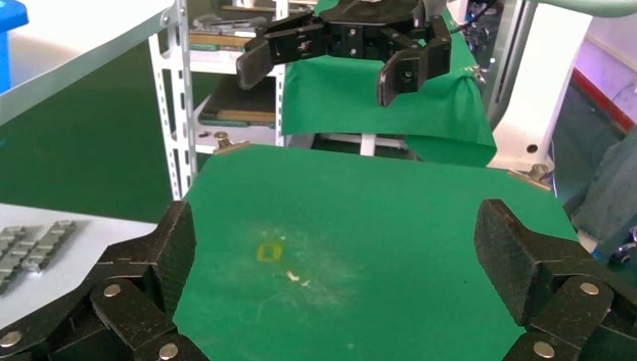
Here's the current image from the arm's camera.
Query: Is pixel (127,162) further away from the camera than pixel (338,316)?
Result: Yes.
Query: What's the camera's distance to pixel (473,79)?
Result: 1.3 metres.
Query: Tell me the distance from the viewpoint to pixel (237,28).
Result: 1.7 metres.
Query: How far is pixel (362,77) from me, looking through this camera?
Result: 1.3 metres.
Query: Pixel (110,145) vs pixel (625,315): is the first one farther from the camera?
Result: Yes.
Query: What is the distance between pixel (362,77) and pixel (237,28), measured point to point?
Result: 0.7 metres.
